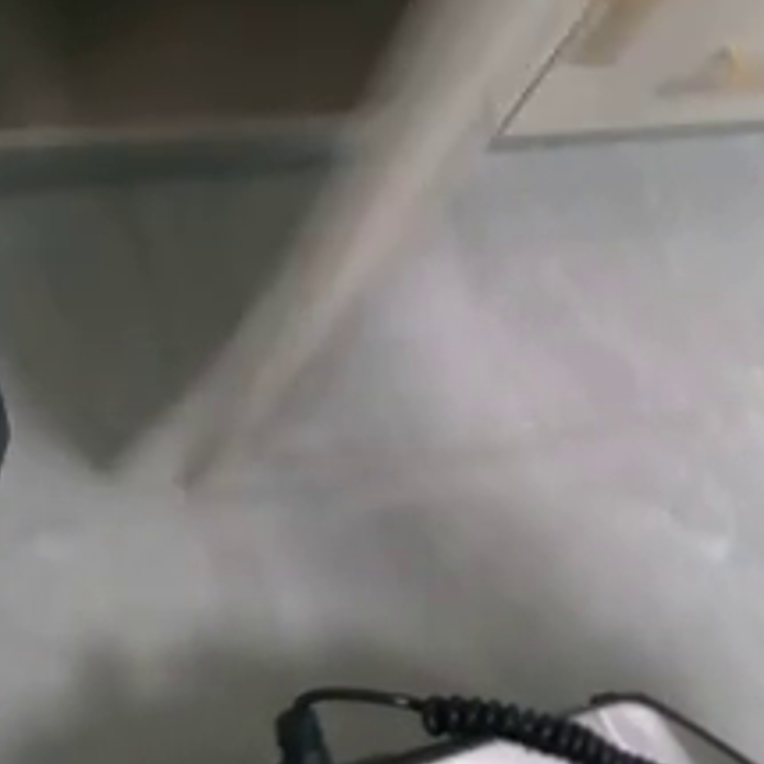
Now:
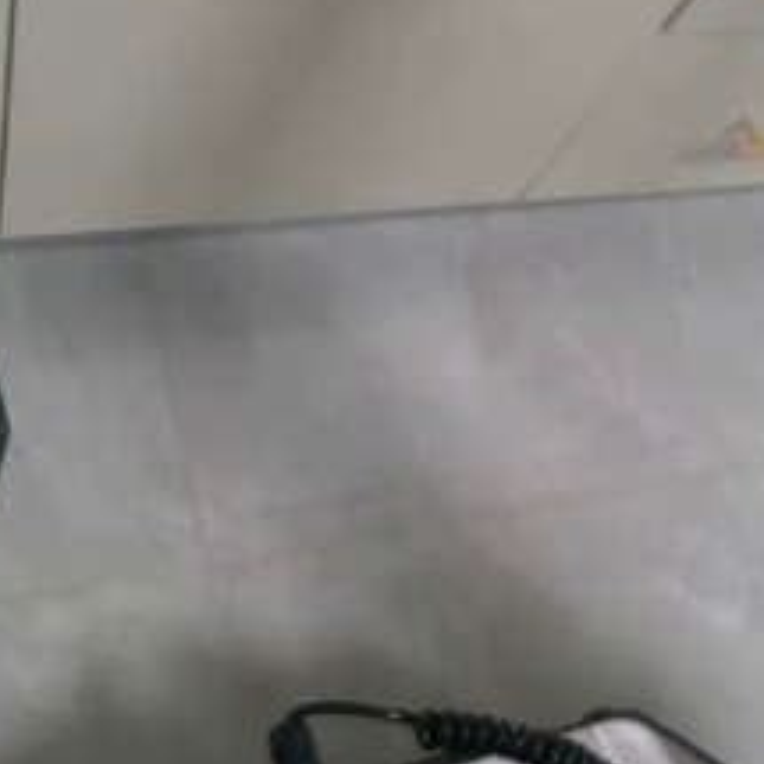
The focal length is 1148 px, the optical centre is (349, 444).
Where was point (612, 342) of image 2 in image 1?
[599, 281]
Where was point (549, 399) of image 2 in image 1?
[536, 336]
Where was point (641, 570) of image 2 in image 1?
[629, 502]
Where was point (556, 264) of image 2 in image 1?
[542, 205]
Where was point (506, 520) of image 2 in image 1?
[494, 453]
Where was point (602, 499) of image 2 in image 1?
[589, 433]
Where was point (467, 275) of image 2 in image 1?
[453, 215]
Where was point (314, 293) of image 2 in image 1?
[302, 233]
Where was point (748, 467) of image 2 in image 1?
[735, 403]
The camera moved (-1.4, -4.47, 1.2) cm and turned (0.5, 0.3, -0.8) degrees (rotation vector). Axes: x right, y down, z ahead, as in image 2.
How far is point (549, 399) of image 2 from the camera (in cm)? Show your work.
Same point in image 1: (536, 336)
Lens distortion: small
Without the rotation = (536, 336) rotated by (-0.5, -0.3, 0.8) degrees = (531, 349)
Disparity in y = 349 - 399 = -50 px
Pixels from centre = 349 - 444 = -95 px
Depth = (focal length * move down - pixels from centre * move ahead) / disparity = (1148 * (-4.47) - (-95) * 1.2) / (-50) = (-5131.56 - (-114)) / (-50) = -5017.56 / (-50) = 100.4 cm
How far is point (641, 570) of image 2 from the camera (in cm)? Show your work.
Same point in image 1: (629, 502)
Lens distortion: small
Without the rotation = (629, 502) rotated by (-0.5, -0.3, 0.8) degrees = (622, 516)
Disparity in y = 516 - 570 = -54 px
Pixels from centre = 516 - 444 = 72 px
Depth = (focal length * move down - pixels from centre * move ahead) / disparity = (1148 * (-4.47) - 72 * 1.2) / (-54) = (-5131.56 - 86.4) / (-54) = -5217.96 / (-54) = 96.6 cm
